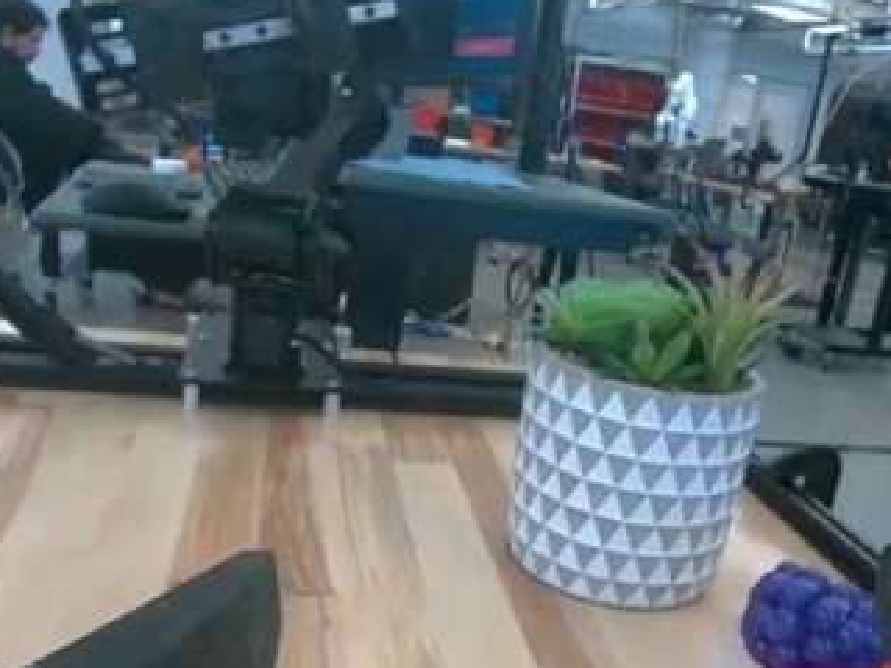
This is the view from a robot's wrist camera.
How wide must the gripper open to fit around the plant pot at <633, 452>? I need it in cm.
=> 12.0 centimeters
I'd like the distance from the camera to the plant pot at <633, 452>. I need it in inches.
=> 18.0 inches
